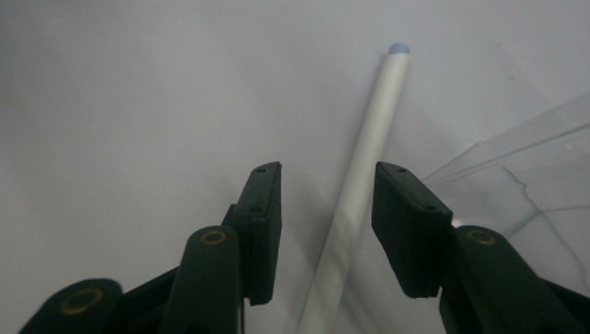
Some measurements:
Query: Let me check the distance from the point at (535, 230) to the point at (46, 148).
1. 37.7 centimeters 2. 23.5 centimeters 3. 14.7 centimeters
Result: 2. 23.5 centimeters
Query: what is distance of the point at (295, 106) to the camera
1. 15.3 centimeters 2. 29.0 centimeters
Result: 1. 15.3 centimeters
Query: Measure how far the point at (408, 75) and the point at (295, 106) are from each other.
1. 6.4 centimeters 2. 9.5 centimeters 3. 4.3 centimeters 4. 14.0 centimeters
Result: 1. 6.4 centimeters
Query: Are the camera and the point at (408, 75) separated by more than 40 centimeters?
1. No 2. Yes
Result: 1. No
